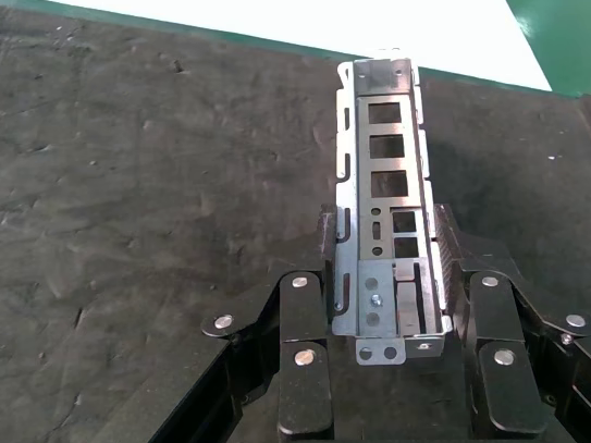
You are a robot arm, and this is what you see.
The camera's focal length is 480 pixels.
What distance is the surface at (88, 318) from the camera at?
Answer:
15.5 cm
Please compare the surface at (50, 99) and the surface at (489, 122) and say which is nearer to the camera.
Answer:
the surface at (50, 99)
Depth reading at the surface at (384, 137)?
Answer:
17.9 cm
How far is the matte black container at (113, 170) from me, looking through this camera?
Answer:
18.0 cm
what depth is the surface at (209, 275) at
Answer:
17.2 cm
